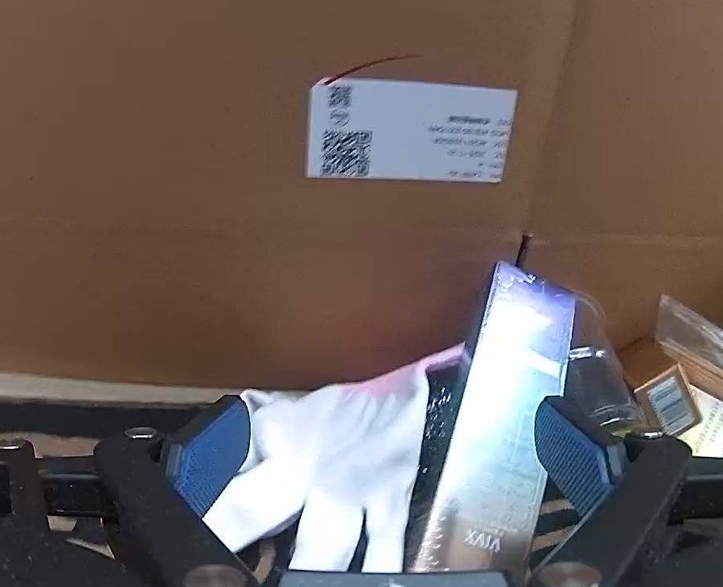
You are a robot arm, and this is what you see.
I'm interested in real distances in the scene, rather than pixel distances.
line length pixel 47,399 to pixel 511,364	21cm
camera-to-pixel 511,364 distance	22cm
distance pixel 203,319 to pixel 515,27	18cm
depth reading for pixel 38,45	18cm
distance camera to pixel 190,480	10cm
